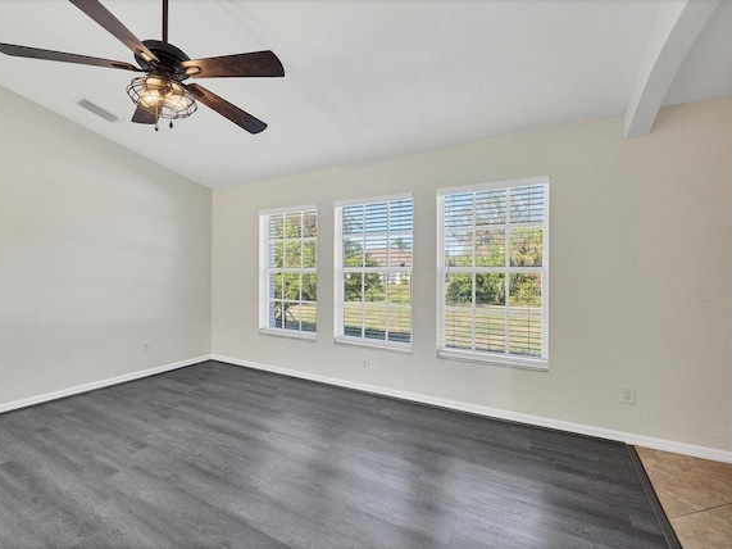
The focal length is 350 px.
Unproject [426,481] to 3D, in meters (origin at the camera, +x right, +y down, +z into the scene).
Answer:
(0.38, 1.32, 2.23)

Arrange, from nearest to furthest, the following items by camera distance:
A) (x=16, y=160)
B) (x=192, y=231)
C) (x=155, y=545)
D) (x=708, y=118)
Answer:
1. (x=155, y=545)
2. (x=708, y=118)
3. (x=16, y=160)
4. (x=192, y=231)

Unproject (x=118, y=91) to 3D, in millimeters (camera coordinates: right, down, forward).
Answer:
(-2256, -1665, 3063)

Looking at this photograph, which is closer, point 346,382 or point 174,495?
point 174,495

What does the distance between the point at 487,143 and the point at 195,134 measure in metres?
2.98

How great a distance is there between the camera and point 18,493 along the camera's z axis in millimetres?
1997

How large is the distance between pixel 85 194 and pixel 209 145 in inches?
58.8

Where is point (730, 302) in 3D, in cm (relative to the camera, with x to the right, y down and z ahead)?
(252, 19, 251)

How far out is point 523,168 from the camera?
312 cm

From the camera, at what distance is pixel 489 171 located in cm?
326

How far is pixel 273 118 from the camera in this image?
10.5 ft

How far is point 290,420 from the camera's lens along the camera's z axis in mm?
3098

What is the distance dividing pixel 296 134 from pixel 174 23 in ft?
4.32

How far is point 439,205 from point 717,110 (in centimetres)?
203

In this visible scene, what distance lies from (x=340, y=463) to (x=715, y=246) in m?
3.04

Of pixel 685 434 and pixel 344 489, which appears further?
pixel 685 434

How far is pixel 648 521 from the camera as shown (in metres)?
1.92

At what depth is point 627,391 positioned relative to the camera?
9.11 feet

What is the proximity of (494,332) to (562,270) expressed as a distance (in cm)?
81

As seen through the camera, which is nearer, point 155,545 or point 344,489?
point 155,545

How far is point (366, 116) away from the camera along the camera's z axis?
9.94 feet

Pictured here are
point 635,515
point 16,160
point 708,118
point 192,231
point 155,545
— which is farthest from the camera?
point 192,231

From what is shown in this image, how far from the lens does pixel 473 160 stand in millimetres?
3315
